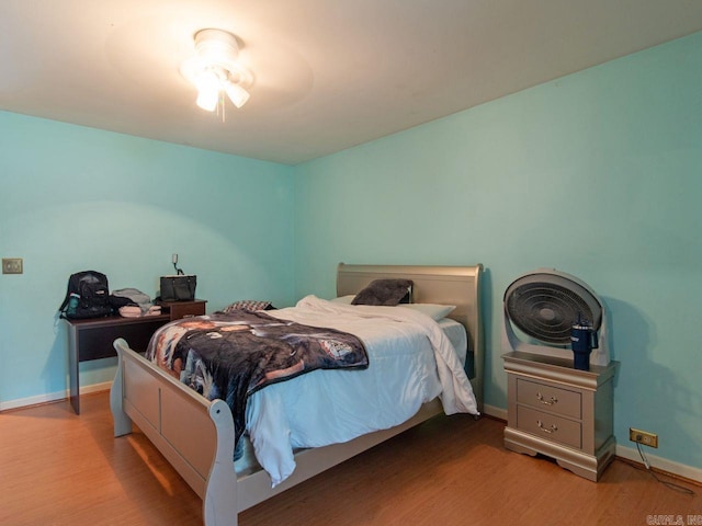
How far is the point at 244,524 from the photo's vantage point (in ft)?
5.82

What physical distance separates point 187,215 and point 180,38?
2278 millimetres

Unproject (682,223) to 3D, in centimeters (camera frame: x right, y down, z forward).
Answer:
(187, -23, 213)

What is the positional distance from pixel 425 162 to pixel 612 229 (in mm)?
1597

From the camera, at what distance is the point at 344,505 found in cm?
192

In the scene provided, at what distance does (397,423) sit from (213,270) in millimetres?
2919

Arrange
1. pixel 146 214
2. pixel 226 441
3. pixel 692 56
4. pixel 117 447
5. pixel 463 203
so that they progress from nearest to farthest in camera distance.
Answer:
1. pixel 226 441
2. pixel 692 56
3. pixel 117 447
4. pixel 463 203
5. pixel 146 214

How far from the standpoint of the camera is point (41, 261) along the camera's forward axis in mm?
3271

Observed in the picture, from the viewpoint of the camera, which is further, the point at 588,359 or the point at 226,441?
the point at 588,359

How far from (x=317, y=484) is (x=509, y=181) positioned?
2440mm

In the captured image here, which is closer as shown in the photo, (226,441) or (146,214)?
(226,441)

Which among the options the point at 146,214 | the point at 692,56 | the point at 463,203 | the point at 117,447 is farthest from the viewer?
the point at 146,214

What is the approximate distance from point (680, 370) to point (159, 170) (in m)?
4.49

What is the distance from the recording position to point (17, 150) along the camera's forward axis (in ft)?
10.4

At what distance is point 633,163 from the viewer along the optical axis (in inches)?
90.4

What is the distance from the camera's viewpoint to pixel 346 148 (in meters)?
4.22

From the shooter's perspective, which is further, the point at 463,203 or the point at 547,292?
the point at 463,203

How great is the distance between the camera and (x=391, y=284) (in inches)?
133

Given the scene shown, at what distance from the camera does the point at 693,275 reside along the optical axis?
2.10 meters

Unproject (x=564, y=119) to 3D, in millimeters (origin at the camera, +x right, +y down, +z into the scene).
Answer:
(1453, -975, 2580)

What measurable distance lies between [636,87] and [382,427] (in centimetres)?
251

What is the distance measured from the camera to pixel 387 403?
2135 millimetres

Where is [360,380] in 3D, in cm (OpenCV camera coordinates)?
(5, 63, 201)
